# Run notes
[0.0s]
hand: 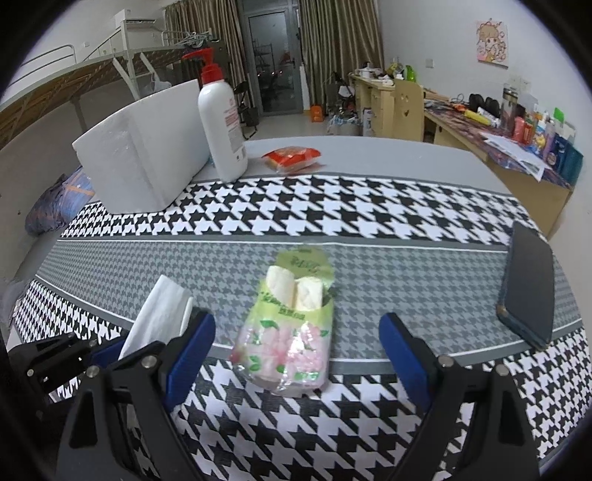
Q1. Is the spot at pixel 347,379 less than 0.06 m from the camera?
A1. No

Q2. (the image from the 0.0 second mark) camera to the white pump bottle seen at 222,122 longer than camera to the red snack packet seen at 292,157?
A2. No

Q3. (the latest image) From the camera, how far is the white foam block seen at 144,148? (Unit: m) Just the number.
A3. 0.216

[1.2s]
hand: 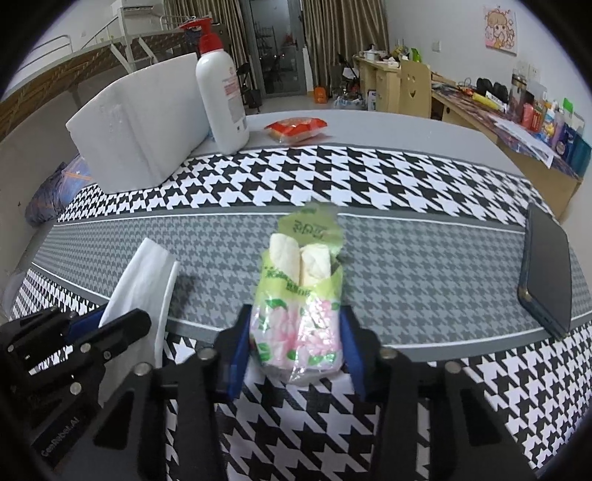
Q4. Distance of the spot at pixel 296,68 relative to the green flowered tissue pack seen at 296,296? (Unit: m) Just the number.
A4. 3.952

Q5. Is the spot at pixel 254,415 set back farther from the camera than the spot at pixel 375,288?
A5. No

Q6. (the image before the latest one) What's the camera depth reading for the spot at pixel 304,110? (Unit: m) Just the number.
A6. 3.253

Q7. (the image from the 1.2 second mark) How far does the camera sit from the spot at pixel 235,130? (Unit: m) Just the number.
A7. 0.256

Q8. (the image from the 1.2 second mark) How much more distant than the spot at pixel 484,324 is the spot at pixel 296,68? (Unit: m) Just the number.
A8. 2.631

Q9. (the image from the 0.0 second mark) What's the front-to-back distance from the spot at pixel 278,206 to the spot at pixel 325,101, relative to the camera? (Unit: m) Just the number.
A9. 2.671

